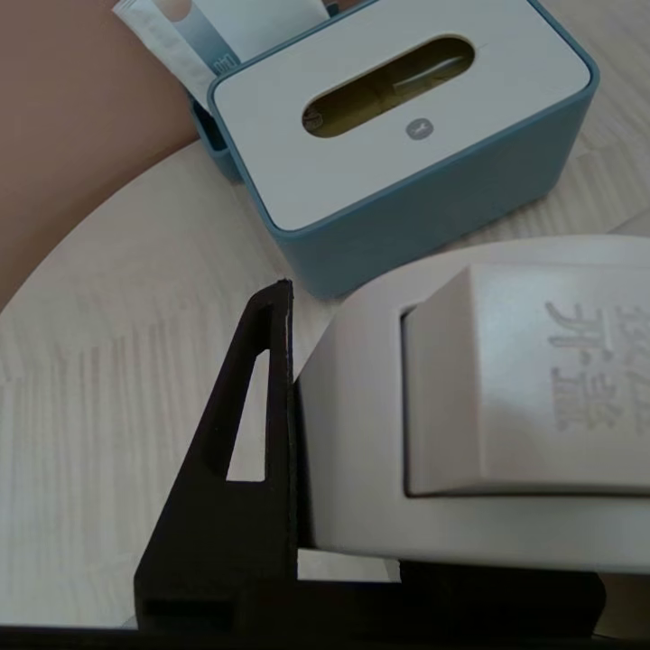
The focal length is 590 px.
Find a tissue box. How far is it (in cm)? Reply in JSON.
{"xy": [401, 118], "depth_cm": 29.4}
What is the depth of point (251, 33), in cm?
35.0
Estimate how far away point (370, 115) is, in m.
0.306
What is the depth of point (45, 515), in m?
0.354
